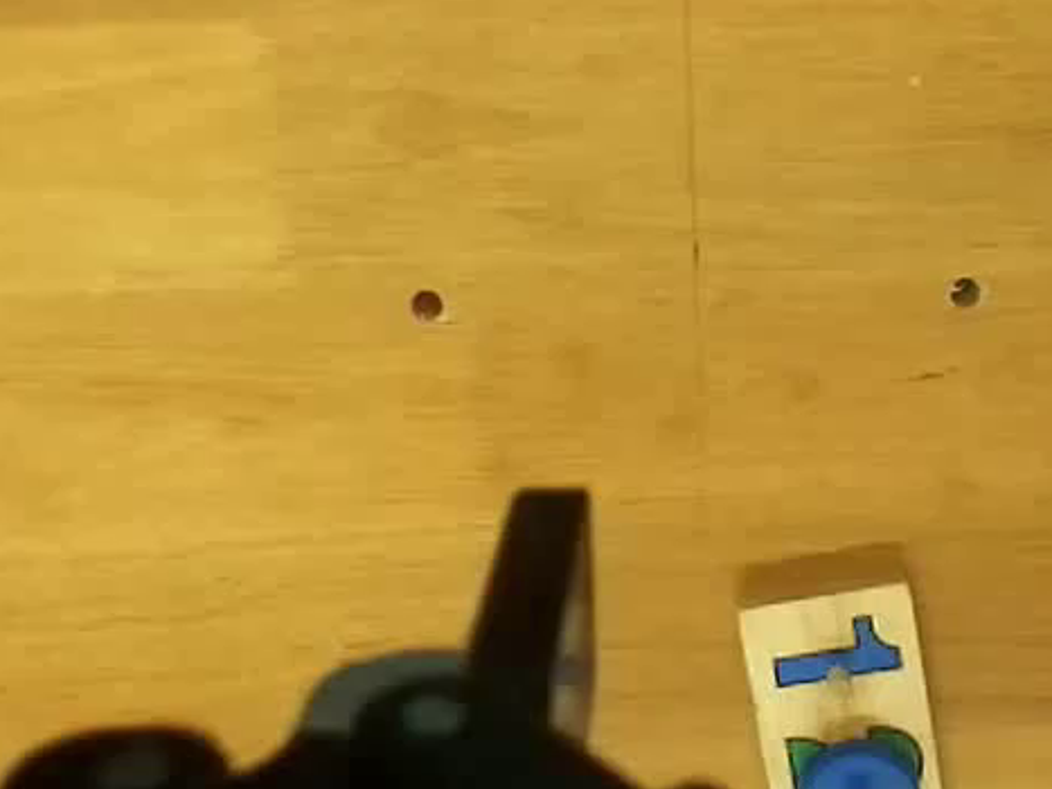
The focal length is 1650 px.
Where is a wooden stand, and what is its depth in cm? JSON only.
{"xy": [791, 713], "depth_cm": 52.2}
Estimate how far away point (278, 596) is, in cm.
51.6
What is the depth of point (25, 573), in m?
0.514
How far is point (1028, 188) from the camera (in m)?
0.484
